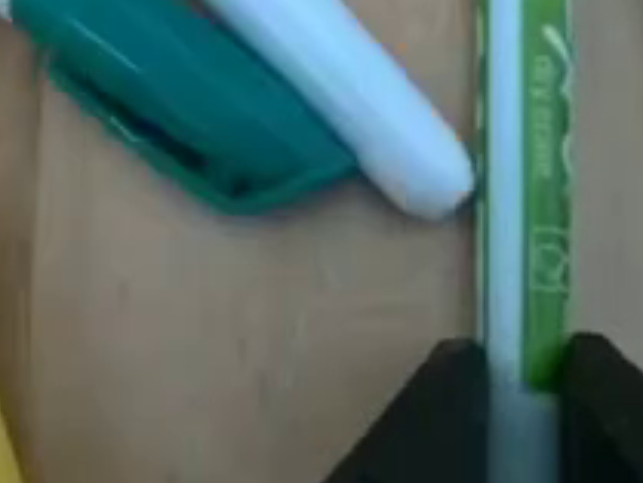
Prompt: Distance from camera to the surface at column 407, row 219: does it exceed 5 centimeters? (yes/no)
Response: yes

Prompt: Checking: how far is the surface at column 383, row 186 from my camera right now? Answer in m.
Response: 0.099 meters

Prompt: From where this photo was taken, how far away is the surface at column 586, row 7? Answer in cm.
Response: 10.6 centimeters

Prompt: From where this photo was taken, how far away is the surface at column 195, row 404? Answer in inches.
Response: 3.9 inches

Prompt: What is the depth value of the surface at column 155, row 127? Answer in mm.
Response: 96 millimeters

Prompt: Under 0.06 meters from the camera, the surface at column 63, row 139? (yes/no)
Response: no

